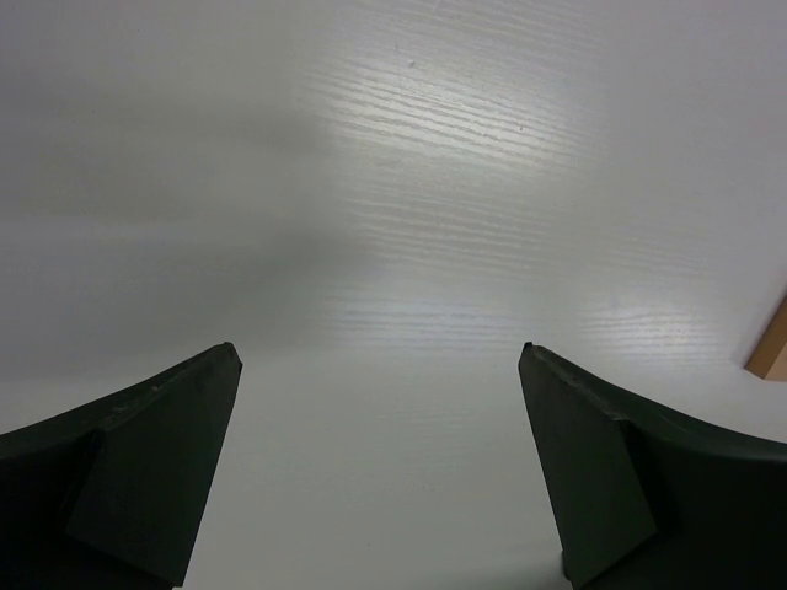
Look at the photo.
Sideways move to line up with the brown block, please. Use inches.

right by 10.1 in

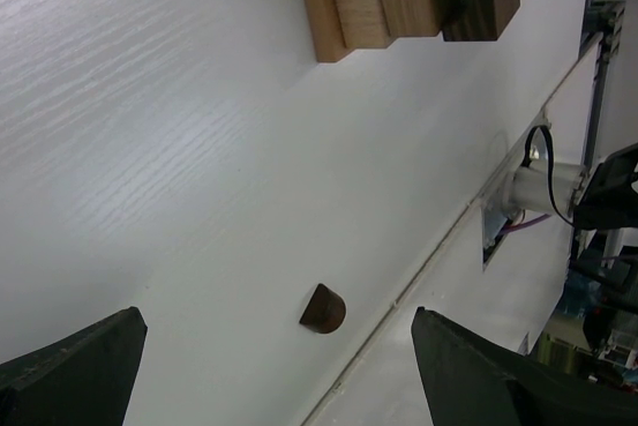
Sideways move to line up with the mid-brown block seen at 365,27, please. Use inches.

right by 1.9 in

